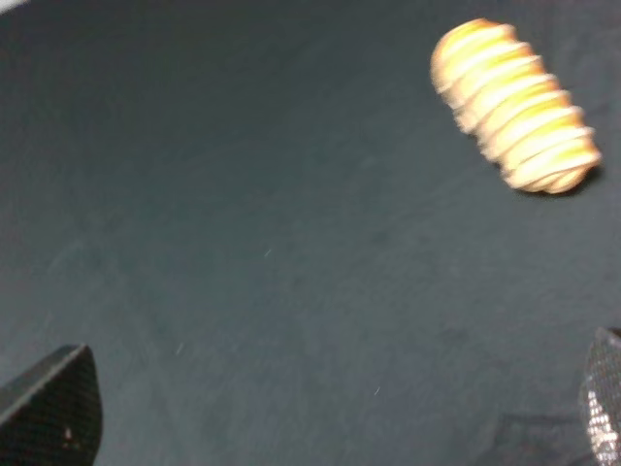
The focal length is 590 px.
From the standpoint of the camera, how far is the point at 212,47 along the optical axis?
1.665 feet

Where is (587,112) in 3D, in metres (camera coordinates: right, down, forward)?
(0.210, -0.089, 0.451)

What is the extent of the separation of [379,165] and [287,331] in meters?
0.145

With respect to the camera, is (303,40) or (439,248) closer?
(439,248)

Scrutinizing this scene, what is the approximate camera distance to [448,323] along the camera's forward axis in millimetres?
402

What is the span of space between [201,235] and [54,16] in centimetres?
26.8

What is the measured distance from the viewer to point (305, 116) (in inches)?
18.60

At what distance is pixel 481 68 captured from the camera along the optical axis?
420 millimetres

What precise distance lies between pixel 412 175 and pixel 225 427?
0.224 metres

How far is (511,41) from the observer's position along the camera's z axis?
428 millimetres

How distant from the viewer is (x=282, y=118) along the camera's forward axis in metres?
0.473

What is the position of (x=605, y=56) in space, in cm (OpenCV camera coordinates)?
(23.2, -13.6, 46.8)

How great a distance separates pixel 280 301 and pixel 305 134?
0.136 m

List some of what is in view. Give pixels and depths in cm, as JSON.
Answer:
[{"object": "roll", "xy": [515, 107], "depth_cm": 41.1}]

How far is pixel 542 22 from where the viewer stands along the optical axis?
485 mm

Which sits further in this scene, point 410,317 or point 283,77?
point 283,77

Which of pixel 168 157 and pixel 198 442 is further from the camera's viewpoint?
pixel 168 157

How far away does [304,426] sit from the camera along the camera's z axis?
1.262ft
